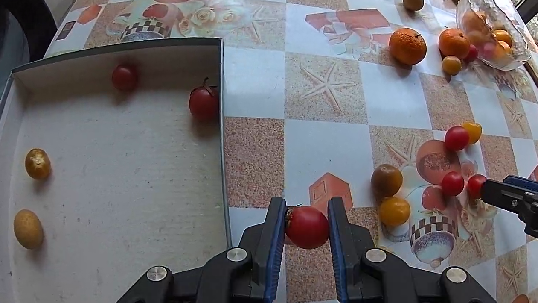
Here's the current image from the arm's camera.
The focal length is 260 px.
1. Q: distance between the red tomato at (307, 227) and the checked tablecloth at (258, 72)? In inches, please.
Looks like 5.4 in.
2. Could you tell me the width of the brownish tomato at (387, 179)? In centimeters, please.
That'd be about 2.2 cm.
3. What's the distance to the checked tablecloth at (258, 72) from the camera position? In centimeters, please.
Estimated at 20.1 cm.
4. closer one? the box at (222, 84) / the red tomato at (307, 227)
Looks like the red tomato.
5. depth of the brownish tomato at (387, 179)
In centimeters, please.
Roughly 17.2 cm from the viewpoint.
